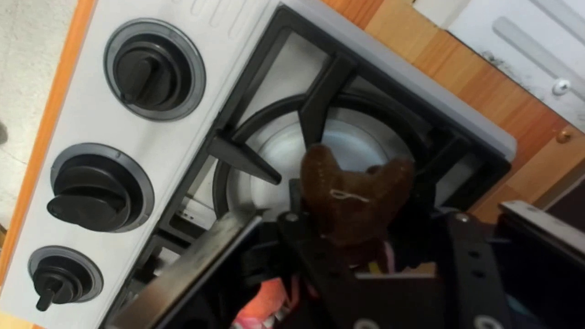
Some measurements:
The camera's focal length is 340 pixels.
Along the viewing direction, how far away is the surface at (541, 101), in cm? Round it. 17
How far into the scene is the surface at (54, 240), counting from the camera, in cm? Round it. 21
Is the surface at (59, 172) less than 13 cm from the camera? No.
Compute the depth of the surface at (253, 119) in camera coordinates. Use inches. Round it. 6
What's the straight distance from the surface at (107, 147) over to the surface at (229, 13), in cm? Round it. 10
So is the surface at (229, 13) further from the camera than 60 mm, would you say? Yes.
